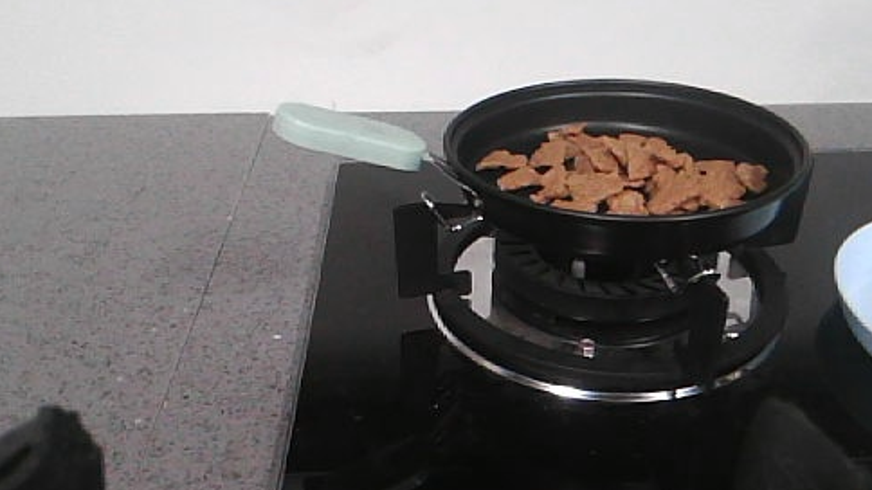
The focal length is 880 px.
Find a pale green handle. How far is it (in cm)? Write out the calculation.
Location: (321, 130)
Opposite edges: (275, 118), (426, 154)
Apparent span = sqrt((426 - 275)^2 + (154 - 118)^2) = 155 px
Real span ≈ 6.4 cm
Distance from the camera = focal length * real span / apparent span = 880 * 6.4 / 155 = 36.3 cm
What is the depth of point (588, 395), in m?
0.382
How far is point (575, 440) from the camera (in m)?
0.365
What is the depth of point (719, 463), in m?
0.355
